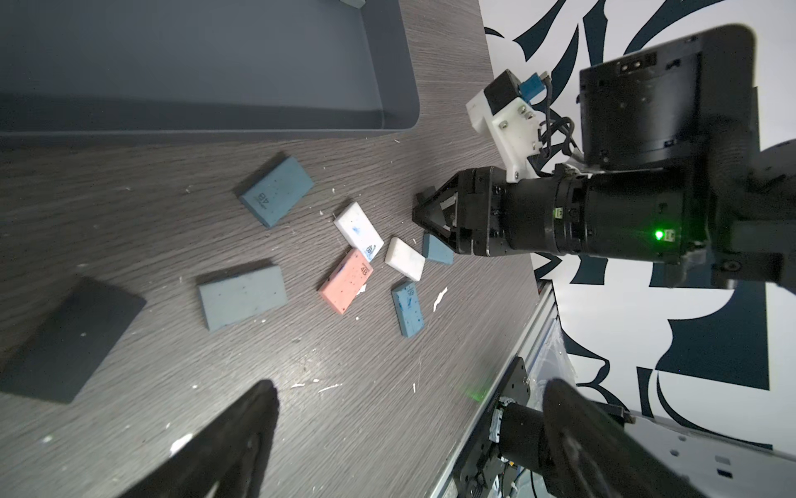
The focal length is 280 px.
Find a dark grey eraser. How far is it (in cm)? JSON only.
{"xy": [236, 298], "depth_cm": 16.4}
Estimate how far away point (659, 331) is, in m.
0.520
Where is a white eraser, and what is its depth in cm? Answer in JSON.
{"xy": [352, 222], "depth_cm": 23.0}
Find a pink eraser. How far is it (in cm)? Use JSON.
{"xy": [338, 291], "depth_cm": 21.5}
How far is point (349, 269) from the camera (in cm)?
22.5
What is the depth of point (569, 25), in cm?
44.8
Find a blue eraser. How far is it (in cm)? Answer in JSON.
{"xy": [275, 194], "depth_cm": 18.5}
